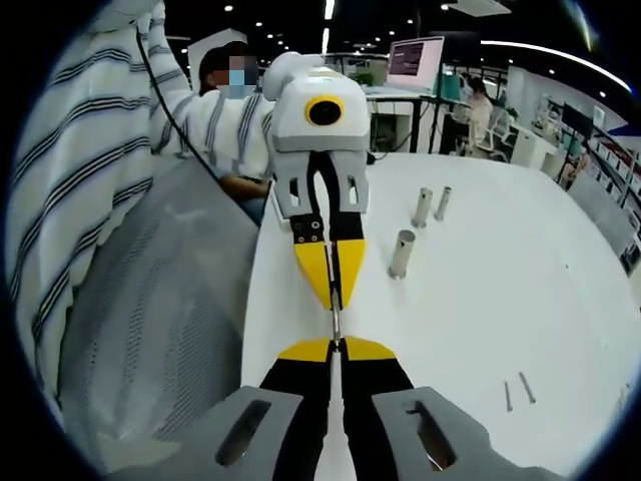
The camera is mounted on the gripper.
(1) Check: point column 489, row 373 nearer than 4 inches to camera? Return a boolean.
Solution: false
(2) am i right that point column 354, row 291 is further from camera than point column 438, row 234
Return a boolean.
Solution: false
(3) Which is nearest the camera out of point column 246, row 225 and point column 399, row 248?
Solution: point column 399, row 248
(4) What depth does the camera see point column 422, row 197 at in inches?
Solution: 11.2
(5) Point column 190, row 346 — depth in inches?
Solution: 6.7
